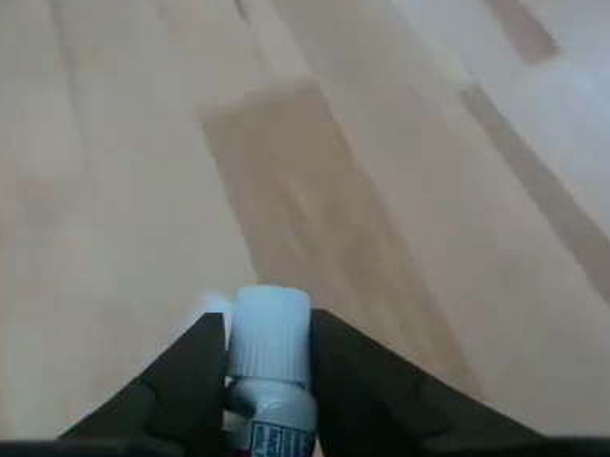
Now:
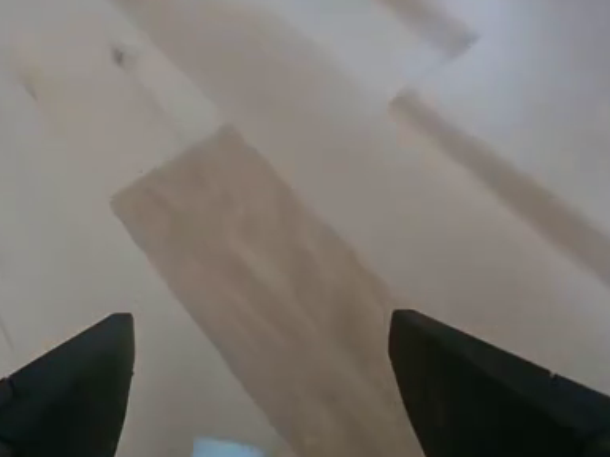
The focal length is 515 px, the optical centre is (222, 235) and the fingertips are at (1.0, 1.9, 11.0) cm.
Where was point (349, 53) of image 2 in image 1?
[439, 41]
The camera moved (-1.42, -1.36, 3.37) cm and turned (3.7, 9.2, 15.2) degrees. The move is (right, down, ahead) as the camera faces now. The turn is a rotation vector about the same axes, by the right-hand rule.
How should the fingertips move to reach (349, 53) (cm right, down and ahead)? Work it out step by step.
Match in image 1: (439, 41)
Lens distortion: small
With the camera's turn undone = (439, 41) rotated by (-3.7, -9.2, -15.2) degrees = (295, 49)
Shift in x = 295 − 349 = -54 px
Pixels from centre = 295 − 222 = 73 px
Depth = (focal length × move right − pixels from centre × move ahead) / shift = (515 × (-1.42) − 73 × 3.37) / (-54) = (-731.3 − 246.01) / (-54) = -977.31 / (-54) = 18.1 cm
Right of the camera = (x − centre x) × depth / focal length = (349 − 222) × 18.1 / 515 = 4.5 cm
Down from the camera = (y − centre y) × depth / focal length = (53 − 235) × 18.1 / 515 = -6.4 cm
Offset = (right, down, depth) − fingertips = (4.5, -6.4, 18.1) − (1.0, 1.9, 11.0) = (3.5, -8.3, 7.1) cm
Between the fingers? no
